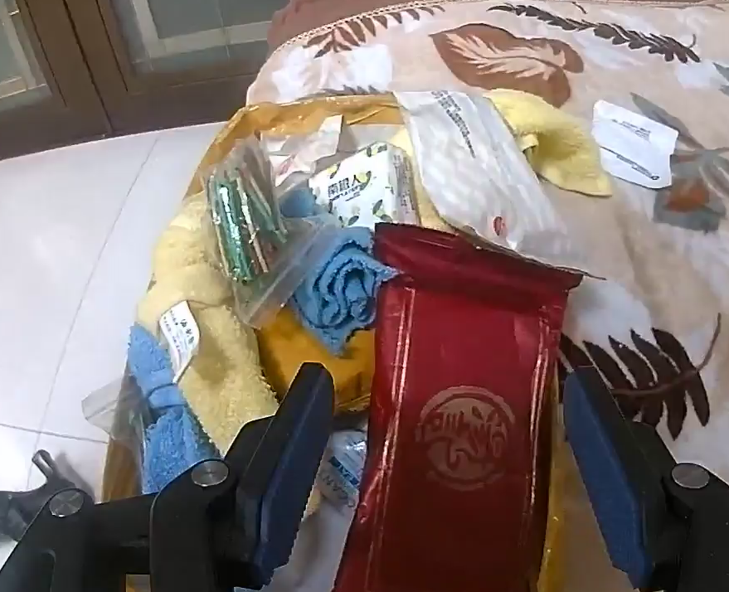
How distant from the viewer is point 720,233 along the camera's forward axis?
0.889 feet

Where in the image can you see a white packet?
(478, 177)

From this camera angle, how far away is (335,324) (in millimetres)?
203

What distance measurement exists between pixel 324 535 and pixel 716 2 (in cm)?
70.5

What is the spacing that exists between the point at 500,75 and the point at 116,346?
0.733 meters

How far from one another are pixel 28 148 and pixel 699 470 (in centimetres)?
162.6

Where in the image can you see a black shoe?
[14,509]

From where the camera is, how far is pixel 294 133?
32.3 centimetres

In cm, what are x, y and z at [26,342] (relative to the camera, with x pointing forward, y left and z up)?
(83.0, 65.8, -10.2)

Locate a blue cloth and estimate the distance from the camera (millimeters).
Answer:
(337,285), 199 millimeters

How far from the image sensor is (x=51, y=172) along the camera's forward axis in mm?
1149

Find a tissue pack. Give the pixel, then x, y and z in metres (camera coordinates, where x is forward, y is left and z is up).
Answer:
(362, 194), at (0.241, 0.001, 0.048)

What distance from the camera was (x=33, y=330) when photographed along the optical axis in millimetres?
845

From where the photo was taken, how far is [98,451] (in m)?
0.687

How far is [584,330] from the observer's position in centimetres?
24.8

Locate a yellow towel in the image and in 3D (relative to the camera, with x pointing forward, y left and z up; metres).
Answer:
[205, 343], at (0.175, 0.057, -0.017)

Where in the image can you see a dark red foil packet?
(462, 426)

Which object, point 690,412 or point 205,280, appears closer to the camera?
point 205,280

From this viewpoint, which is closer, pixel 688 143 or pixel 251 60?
pixel 688 143

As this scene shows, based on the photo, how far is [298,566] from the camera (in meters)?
0.200

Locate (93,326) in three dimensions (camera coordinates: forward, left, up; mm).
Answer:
(835, 494, -62)

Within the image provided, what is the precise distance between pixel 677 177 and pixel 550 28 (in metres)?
0.224

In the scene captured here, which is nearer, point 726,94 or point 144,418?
point 144,418
